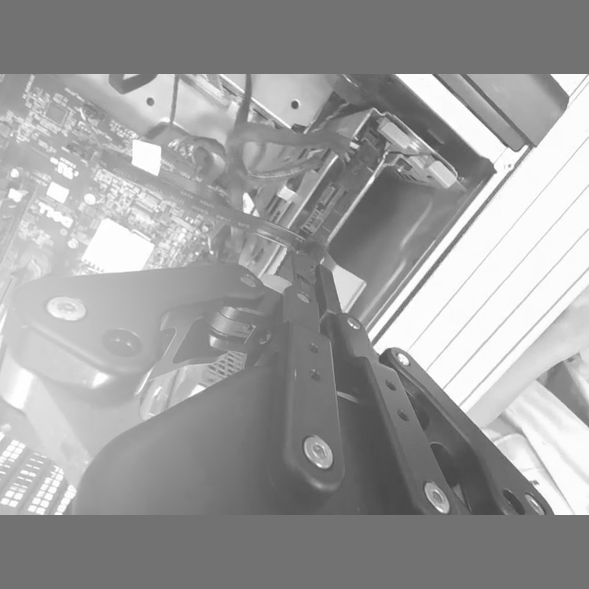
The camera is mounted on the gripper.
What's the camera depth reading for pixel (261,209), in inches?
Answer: 10.0
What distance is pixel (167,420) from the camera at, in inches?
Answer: 2.5
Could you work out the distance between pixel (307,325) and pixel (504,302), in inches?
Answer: 15.3
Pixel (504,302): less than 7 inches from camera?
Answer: no
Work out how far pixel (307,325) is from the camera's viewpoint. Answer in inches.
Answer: 4.2
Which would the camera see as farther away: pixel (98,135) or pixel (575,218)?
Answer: pixel (575,218)
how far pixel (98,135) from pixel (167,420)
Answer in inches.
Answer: 11.2
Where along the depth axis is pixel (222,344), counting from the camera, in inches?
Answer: 4.2
